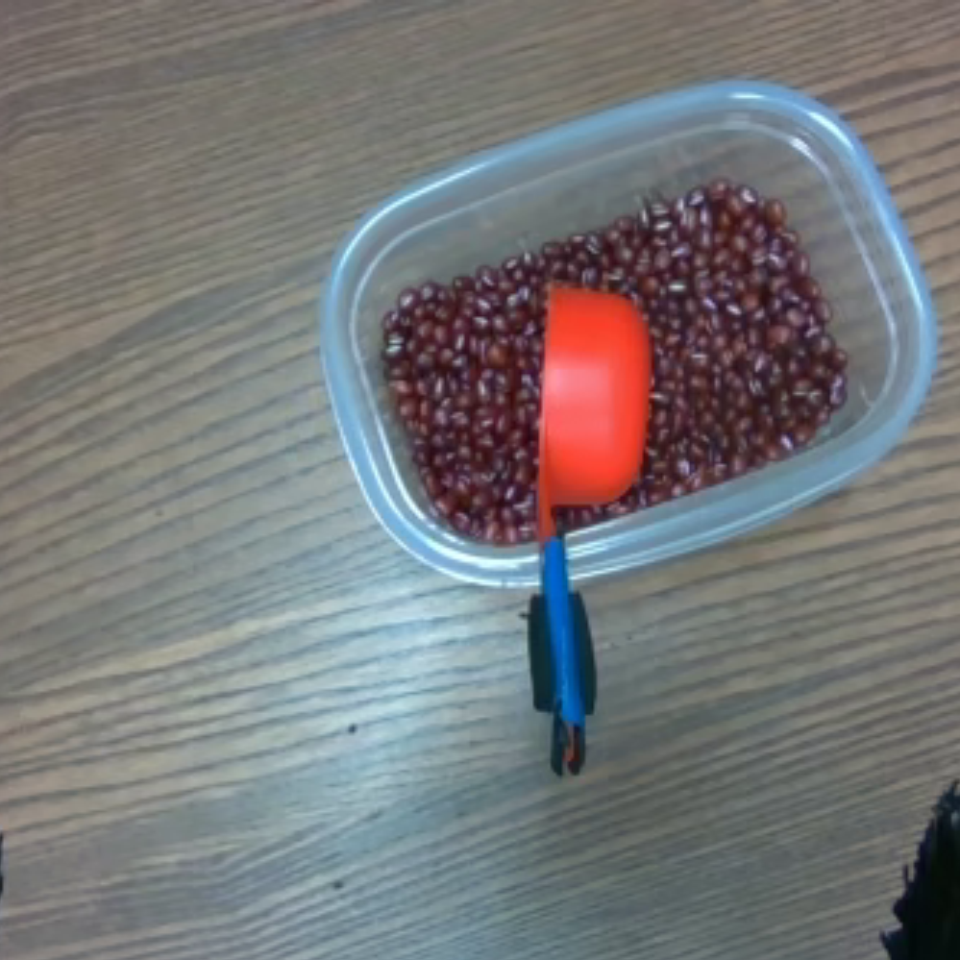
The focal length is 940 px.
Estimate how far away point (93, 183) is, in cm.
34.7
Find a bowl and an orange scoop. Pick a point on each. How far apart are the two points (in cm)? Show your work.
Bowl: at (543, 188), depth ≈ 27.1 cm
Orange scoop: at (595, 364), depth ≈ 25.0 cm
Difference in the image plane ≈ 5.6 cm
Depth difference = 27.1 - 25.0 = 2.1 cm
Distance = sqrt(difference in the image plane^2 + depth difference^2) = sqrt(5.6^2 + 2.1^2) = 6.0 cm
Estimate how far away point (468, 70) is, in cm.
34.2
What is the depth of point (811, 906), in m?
0.299
